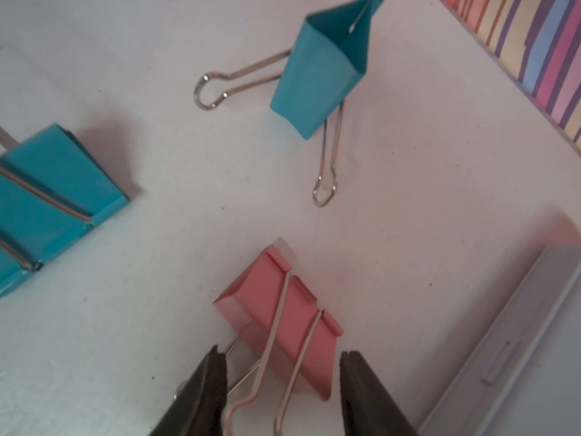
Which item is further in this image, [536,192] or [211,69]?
[536,192]

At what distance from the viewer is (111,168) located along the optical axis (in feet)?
0.34

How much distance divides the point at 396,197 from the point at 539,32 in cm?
18.1

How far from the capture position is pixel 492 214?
165 millimetres

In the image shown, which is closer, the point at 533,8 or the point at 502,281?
the point at 502,281

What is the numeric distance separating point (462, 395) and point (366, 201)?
0.10 meters

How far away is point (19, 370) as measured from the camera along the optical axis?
0.293 feet

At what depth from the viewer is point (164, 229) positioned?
0.354ft

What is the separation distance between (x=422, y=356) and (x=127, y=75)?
190 millimetres

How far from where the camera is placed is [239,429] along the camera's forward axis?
0.354 feet

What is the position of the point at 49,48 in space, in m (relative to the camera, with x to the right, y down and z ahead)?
(-0.097, -0.064, 0.104)

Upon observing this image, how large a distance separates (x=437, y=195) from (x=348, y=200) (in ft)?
0.20

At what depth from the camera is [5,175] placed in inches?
3.13

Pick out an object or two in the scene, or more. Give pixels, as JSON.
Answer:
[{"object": "pink clip", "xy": [279, 312]}]

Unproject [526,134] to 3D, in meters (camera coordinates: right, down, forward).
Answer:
(0.167, -0.055, 0.184)

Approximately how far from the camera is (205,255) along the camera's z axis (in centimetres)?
11.2

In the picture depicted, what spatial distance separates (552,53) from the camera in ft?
0.66
